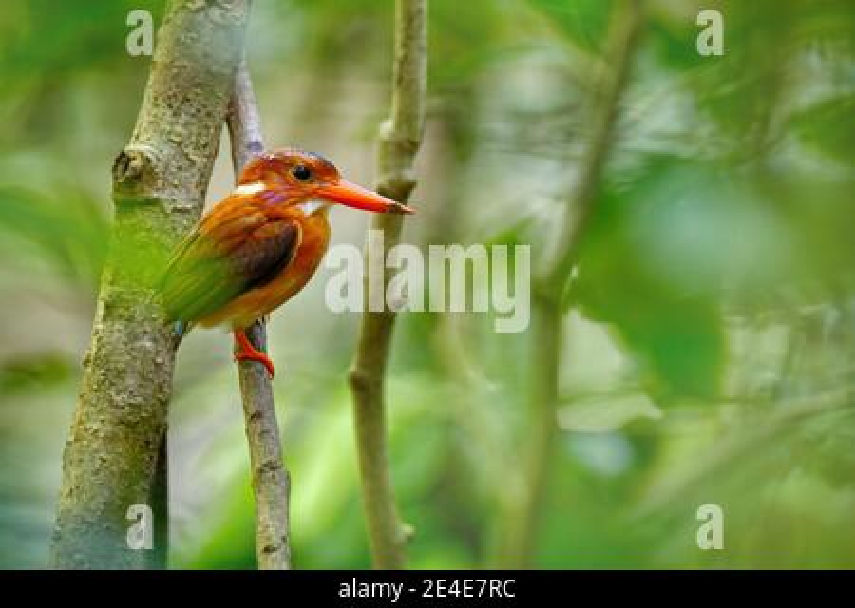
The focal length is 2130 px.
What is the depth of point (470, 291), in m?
0.93
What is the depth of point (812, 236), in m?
0.70
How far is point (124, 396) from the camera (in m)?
0.62
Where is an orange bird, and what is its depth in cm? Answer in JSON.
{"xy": [259, 244], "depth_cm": 68.5}
